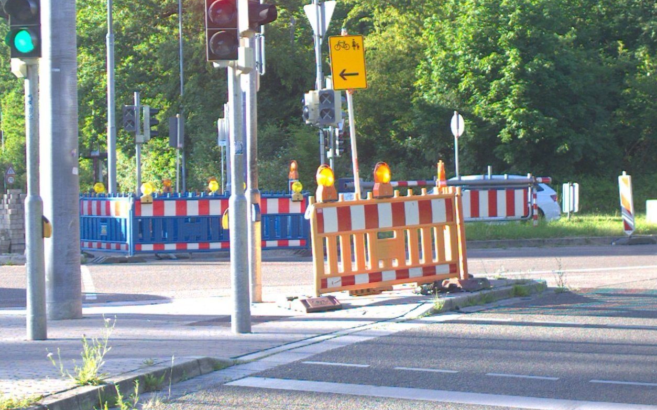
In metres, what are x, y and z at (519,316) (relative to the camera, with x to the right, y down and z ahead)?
(1.88, 1.08, 17.71)

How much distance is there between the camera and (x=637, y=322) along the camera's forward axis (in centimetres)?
1724

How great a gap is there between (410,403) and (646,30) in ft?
208

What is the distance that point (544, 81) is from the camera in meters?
61.8

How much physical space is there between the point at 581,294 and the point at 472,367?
7.19 metres

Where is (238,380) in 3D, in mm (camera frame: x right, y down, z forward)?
(-622, 1203, 12382)

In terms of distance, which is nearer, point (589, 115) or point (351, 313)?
point (351, 313)

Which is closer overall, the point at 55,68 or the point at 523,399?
the point at 523,399

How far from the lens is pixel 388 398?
37.8ft

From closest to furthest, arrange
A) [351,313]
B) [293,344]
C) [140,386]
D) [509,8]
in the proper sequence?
1. [140,386]
2. [293,344]
3. [351,313]
4. [509,8]

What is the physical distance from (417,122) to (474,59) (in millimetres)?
3480

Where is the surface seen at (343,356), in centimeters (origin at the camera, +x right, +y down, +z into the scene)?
(12, 116, 1391)

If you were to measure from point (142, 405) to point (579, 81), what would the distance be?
52.8 m

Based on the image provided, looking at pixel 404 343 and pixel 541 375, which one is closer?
pixel 541 375

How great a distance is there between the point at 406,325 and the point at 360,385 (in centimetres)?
446

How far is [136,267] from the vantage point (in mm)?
27449

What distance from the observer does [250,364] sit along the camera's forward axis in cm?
1306

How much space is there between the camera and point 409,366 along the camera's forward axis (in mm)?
13286

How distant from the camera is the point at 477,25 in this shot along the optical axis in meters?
63.3

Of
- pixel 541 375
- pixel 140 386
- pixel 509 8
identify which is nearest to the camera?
pixel 140 386

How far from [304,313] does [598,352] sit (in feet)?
13.5

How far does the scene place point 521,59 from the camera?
61945 millimetres

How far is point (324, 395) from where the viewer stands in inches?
457
